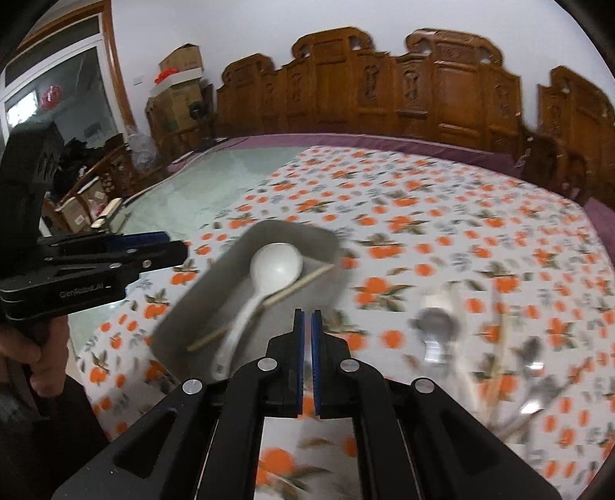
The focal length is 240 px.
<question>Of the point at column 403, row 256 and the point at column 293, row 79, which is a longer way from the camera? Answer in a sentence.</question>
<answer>The point at column 293, row 79 is further away.</answer>
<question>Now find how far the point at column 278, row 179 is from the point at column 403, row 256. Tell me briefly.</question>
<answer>Straight line: 0.354 m.</answer>
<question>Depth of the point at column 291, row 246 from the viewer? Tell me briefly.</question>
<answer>0.285 m.</answer>
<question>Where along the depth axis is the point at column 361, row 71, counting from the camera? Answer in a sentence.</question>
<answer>I'd estimate 1.013 m.</answer>
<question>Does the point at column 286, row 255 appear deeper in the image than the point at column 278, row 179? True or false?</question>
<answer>False.</answer>
